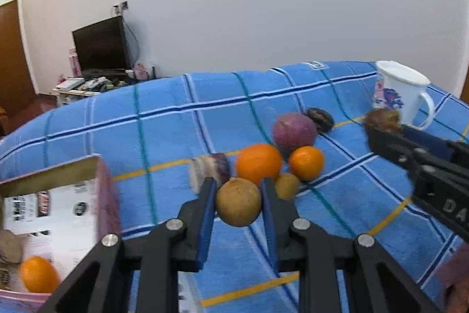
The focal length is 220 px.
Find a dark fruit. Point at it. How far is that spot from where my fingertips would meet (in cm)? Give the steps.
Where the fingertips would meet: at (238, 186), depth: about 13.1 cm
Dark fruit: at (320, 119), depth: about 27.8 cm
Ahead = object depth - fingertip depth = 27.8 - 13.1 = 14.7 cm
Right of the fingertips: about 11.1 cm
Down from the fingertips: about -4.8 cm
Distance = sqrt(ahead^2 + right^2 + down^2) = sqrt(14.7^2 + 11.1^2 + (-4.8)^2) = 19.0 cm
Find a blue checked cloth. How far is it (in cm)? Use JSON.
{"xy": [174, 135], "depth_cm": 26.5}
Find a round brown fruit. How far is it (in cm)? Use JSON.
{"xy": [238, 202], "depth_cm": 10.1}
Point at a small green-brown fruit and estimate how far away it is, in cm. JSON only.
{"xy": [287, 184], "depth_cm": 18.8}
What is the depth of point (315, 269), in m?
0.05
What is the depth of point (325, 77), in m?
0.35
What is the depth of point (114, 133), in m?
0.25
